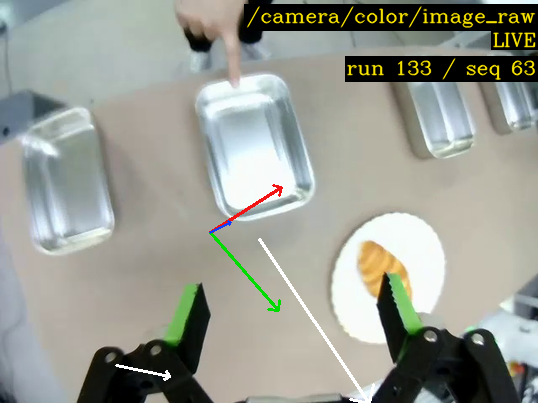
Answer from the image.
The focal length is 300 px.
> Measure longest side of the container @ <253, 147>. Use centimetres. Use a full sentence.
The object referred to as the container @ <253, 147> is roughly 19.5 cm long.
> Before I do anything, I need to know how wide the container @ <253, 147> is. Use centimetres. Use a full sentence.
To fit around the container @ <253, 147>, the fingers should spread 13.7 cm.
